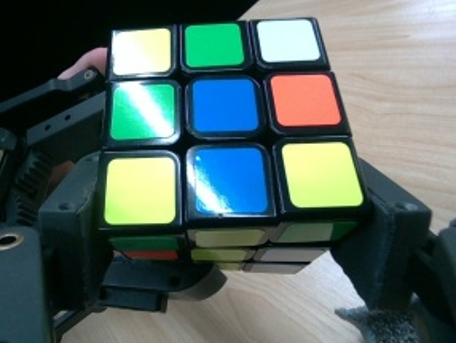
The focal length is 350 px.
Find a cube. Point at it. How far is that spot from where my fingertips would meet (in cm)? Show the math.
Where the fingertips would meet: pixel (216, 171), depth ≈ 11.2 cm
Cube: pixel (227, 134), depth ≈ 7.8 cm
Forward = object depth − fingertip depth = 7.8 − 11.2 = -3.4 cm
Right of the fingertips ≈ 0.0 cm
Down from the fingertips ≈ -1.0 cm
Straight-line distance = √(forward² + right² + down²) = √((-3.4)² + 0.0² + (-1.0)²) = 3.5 cm
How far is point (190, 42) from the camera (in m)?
0.089
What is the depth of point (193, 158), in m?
0.076
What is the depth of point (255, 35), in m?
0.089
